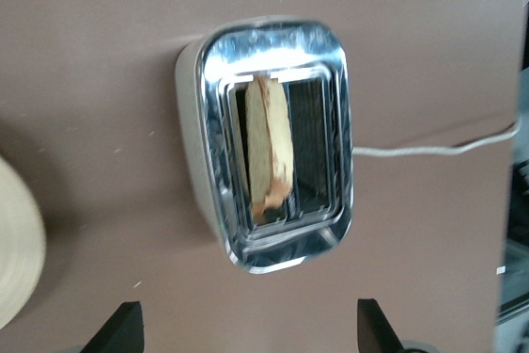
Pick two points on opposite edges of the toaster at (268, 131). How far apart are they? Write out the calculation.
Actual size ≈ 24.7 cm
Edge pixels: (252, 18), (288, 266)
Apparent size = √((288 - 252)² + (266 - 18)²) = 251 px
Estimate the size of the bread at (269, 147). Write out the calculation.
Actual size ≈ 11.0 cm
Edge pixels: (266, 78), (273, 207)
Apparent size = √((273 - 266)² + (207 - 78)²) = 129 px
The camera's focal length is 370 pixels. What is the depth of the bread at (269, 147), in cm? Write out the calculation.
Distance from the camera = focal length · actual size / apparent size = 370 · 11.0 / 129 = 31.6 cm
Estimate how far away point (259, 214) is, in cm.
35.7
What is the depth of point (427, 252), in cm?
72.1
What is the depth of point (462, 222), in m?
0.739
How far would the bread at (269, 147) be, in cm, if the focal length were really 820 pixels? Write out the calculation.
Distance from the camera = focal length · actual size / apparent size = 820 · 11.0 / 129 = 69.9 cm
